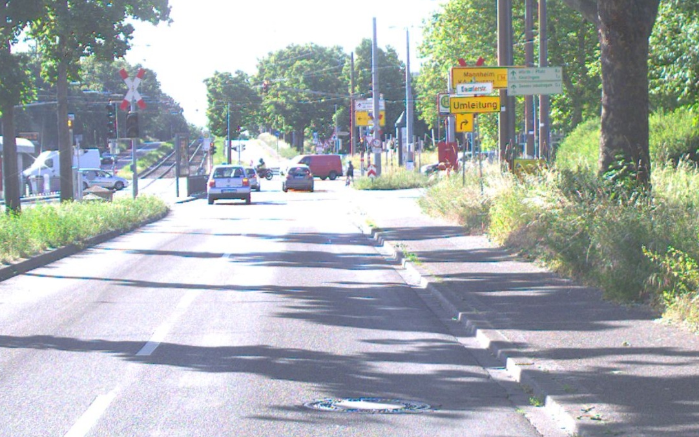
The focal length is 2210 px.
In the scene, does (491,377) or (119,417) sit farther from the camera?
(491,377)

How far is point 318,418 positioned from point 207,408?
0.88 meters

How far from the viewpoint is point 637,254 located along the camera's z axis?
72.8ft

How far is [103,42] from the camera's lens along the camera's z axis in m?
52.2

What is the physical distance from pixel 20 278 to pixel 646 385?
1542cm

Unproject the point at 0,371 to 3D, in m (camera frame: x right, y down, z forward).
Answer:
(-2.50, 1.09, 15.83)

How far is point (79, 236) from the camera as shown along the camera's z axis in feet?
126

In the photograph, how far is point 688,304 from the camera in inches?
741

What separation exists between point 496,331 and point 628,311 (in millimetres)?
1736

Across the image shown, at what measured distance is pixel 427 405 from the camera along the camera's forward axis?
13.8m

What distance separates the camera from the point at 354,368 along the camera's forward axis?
15.9 metres

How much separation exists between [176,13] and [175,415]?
40.8m

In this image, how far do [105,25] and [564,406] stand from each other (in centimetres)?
3822

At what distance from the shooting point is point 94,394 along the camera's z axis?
46.7ft

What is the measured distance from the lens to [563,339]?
697 inches

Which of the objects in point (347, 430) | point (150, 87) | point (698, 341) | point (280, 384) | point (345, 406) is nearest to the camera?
point (347, 430)

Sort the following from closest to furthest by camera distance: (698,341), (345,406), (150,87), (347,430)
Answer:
(347,430) → (345,406) → (698,341) → (150,87)

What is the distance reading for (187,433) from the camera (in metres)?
12.3

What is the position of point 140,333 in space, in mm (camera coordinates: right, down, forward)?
(-1814, 989, 19243)

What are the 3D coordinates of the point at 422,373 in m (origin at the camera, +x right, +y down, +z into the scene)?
(0.51, 1.09, 15.70)

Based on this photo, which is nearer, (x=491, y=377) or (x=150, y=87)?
(x=491, y=377)

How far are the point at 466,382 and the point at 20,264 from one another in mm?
15643

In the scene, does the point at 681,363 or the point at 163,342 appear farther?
the point at 163,342
